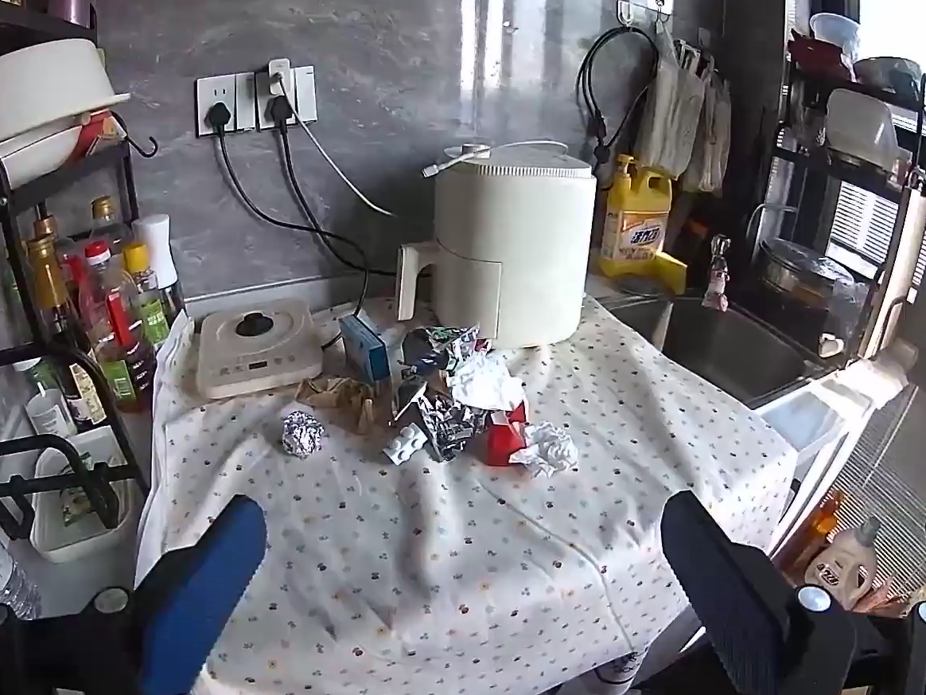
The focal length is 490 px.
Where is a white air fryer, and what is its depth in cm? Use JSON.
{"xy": [513, 252], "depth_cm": 59.4}
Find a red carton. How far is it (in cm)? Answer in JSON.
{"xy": [505, 439], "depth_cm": 47.5}
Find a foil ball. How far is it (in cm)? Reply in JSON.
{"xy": [302, 435], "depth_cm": 47.5}
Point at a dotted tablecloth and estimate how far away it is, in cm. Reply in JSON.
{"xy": [429, 567], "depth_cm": 37.2}
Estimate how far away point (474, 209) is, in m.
0.58
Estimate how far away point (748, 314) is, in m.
0.82
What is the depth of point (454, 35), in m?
0.64
